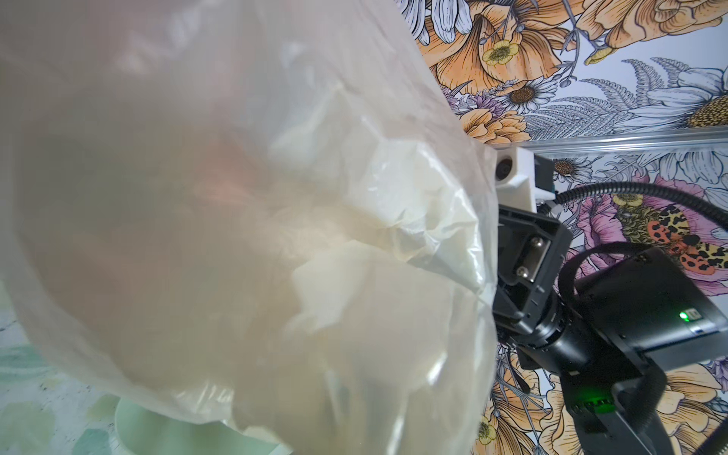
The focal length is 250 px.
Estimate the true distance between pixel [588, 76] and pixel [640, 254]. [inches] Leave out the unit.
22.4
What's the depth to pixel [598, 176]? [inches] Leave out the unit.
28.0
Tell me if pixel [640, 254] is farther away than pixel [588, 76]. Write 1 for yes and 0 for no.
0
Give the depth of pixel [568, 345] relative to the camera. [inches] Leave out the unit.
7.6
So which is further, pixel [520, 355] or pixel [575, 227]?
pixel [575, 227]
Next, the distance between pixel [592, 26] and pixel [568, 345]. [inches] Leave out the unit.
22.8
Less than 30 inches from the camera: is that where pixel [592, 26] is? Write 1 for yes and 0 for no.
1
